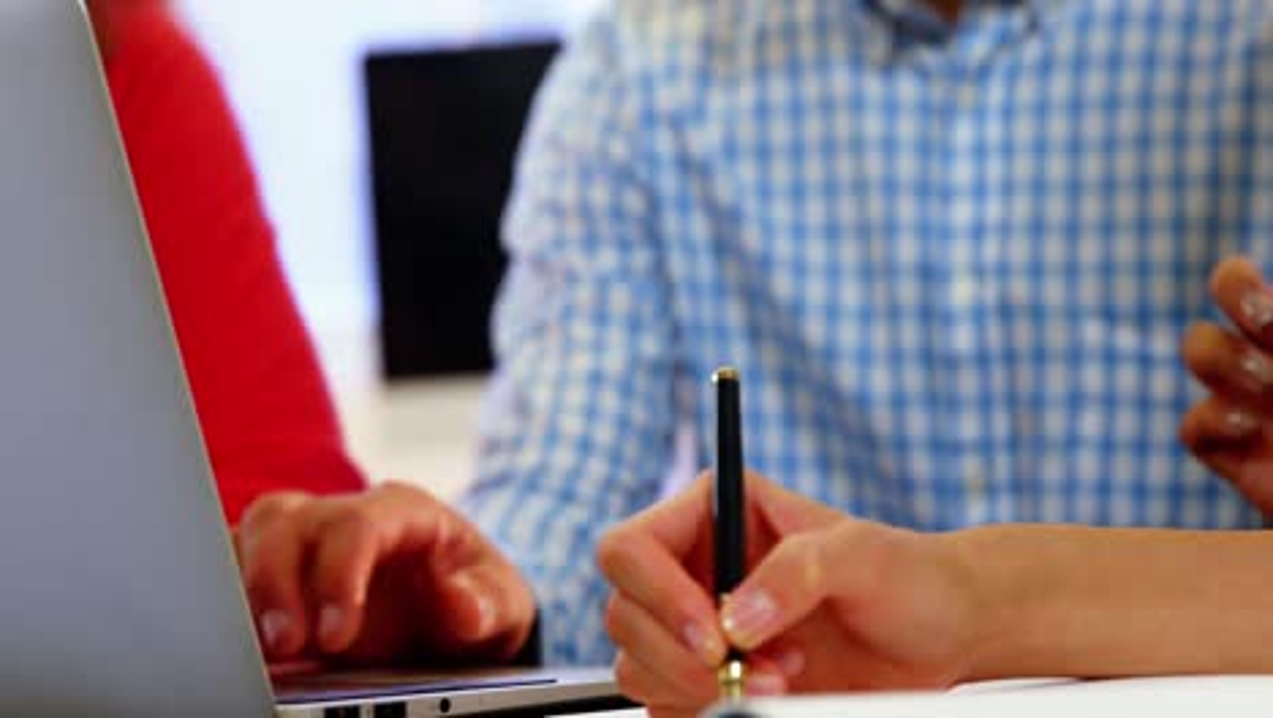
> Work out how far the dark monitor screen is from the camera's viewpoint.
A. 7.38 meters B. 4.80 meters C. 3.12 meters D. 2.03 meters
C.
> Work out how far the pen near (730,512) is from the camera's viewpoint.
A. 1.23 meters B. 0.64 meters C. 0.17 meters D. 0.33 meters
A.
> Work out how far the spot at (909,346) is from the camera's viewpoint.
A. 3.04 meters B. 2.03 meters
B.
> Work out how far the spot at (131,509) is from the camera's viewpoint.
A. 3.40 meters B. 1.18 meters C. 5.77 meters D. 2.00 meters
B.
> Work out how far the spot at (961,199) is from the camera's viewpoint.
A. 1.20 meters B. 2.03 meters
B.
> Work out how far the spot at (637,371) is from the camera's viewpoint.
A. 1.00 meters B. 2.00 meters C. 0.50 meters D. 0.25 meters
B.
